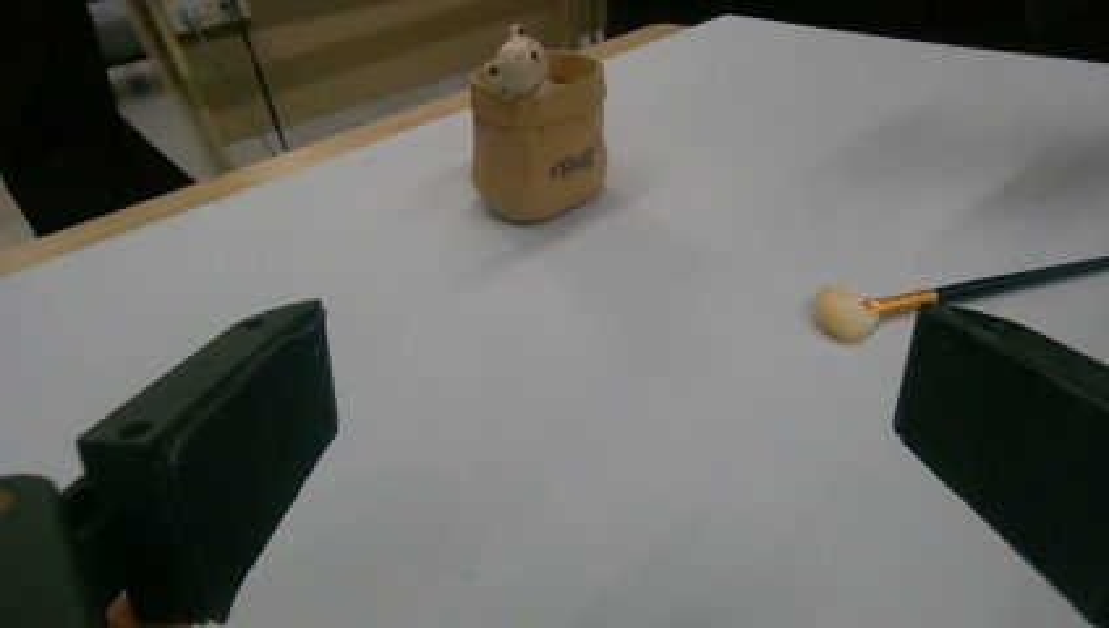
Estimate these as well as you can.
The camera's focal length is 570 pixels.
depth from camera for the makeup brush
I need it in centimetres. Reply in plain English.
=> Judging by eye, the makeup brush is 25.4 cm from the camera.
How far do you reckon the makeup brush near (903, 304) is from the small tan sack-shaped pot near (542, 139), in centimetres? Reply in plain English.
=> Taking depth into account, the makeup brush and the small tan sack-shaped pot are 19.5 cm apart.
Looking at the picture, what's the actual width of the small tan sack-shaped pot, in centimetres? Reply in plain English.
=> From the image, the width of the small tan sack-shaped pot is estimated at 7.3 cm.
